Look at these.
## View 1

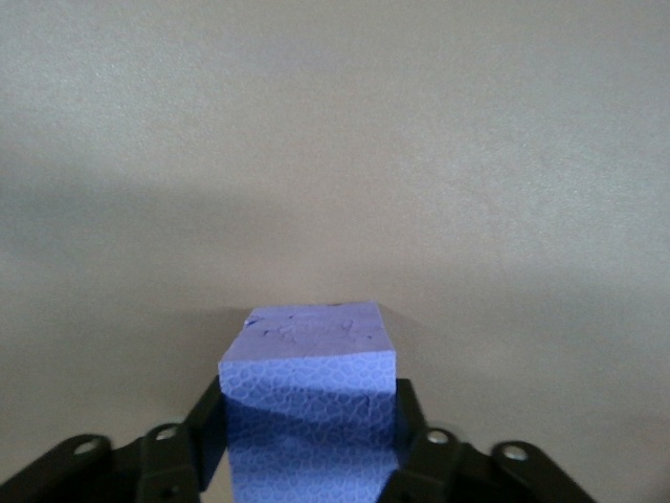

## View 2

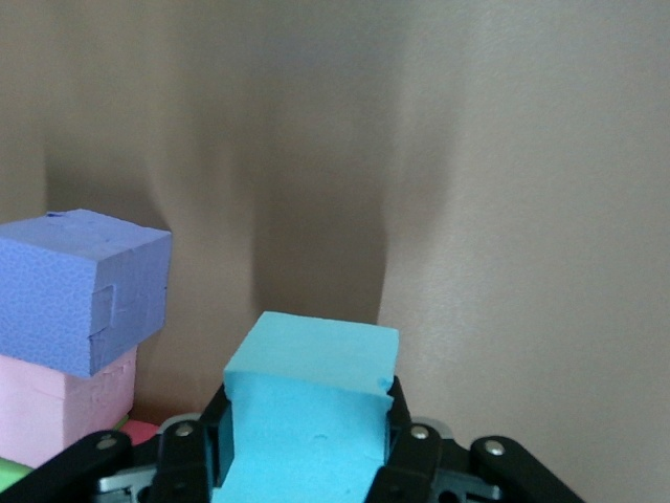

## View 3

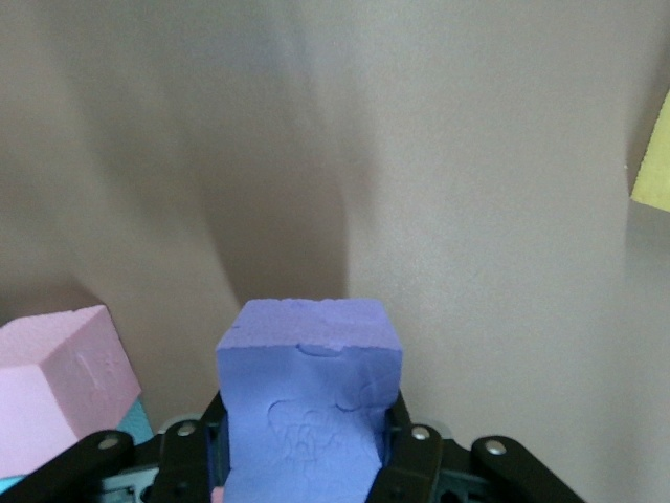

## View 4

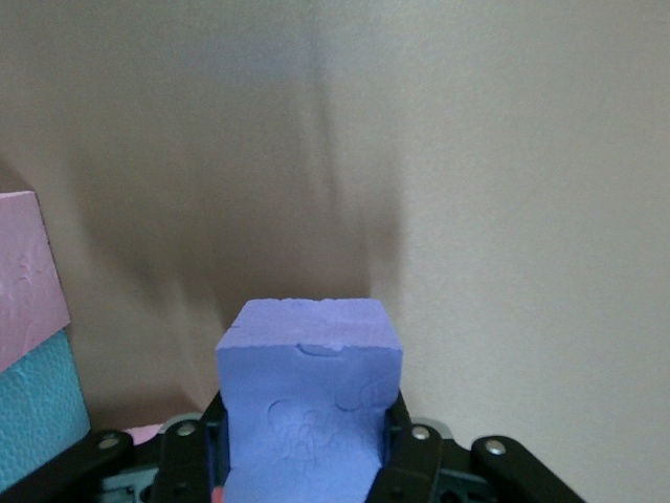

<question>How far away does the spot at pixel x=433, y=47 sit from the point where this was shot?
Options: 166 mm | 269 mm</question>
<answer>166 mm</answer>
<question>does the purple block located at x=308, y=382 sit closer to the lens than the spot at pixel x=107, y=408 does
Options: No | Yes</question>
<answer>Yes</answer>
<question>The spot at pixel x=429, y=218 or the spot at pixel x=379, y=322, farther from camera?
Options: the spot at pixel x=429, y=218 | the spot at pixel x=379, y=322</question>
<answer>the spot at pixel x=429, y=218</answer>
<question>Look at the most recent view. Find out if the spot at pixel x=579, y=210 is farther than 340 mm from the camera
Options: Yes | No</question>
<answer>No</answer>
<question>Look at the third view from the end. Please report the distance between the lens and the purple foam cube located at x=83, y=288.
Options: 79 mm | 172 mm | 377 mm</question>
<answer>172 mm</answer>
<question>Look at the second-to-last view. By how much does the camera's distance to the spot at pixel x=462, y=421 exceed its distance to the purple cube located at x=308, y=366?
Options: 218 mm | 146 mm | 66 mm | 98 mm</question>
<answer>146 mm</answer>
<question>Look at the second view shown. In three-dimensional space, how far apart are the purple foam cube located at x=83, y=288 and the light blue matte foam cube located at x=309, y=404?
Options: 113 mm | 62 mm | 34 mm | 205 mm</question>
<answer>113 mm</answer>
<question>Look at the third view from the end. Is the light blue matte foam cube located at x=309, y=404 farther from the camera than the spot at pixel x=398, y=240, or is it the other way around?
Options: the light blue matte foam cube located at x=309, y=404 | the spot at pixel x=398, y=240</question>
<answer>the spot at pixel x=398, y=240</answer>
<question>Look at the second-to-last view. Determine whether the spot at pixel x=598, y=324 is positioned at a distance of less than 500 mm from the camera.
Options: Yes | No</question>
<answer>Yes</answer>
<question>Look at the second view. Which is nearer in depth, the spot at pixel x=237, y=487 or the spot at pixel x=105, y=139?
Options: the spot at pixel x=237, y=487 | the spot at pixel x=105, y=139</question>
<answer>the spot at pixel x=237, y=487</answer>
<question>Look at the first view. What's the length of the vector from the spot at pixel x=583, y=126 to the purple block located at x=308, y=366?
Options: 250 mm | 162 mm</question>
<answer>162 mm</answer>
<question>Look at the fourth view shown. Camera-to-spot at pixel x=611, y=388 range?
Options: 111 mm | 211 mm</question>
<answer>211 mm</answer>
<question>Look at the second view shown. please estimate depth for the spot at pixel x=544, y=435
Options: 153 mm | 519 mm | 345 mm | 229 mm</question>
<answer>229 mm</answer>
